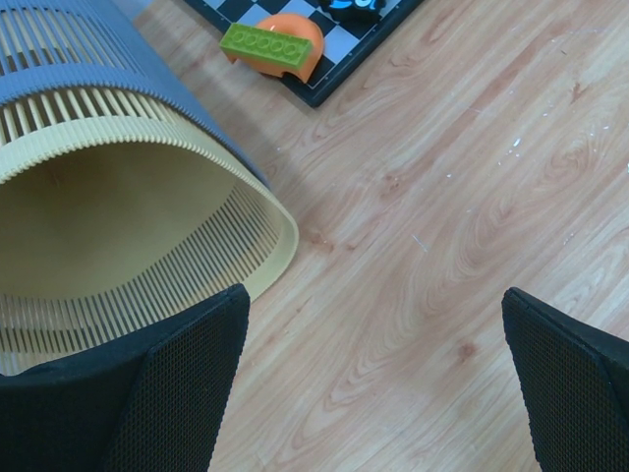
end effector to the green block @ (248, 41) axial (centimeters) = 35.1
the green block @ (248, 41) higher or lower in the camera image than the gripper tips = higher
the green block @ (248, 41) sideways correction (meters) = left by 0.138
